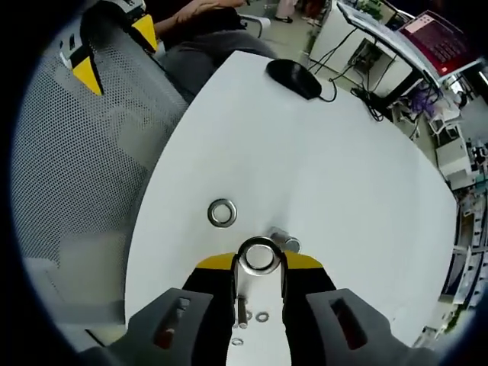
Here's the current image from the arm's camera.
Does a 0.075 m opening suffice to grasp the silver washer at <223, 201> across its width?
yes
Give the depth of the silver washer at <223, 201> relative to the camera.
It's 0.200 m away.
